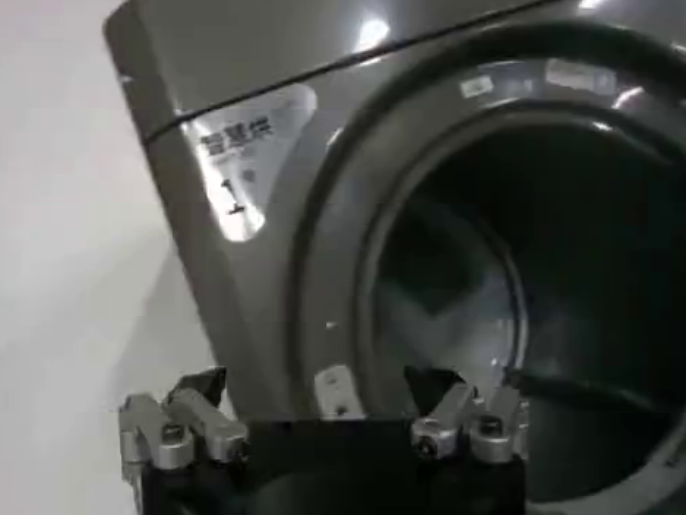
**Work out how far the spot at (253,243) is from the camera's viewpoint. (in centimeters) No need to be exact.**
42

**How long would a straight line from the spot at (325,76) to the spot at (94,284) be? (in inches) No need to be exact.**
35

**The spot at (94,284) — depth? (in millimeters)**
1082

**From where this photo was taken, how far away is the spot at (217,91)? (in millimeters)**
427

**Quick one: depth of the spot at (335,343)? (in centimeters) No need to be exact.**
42

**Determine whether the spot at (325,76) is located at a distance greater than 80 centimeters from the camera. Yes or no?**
No

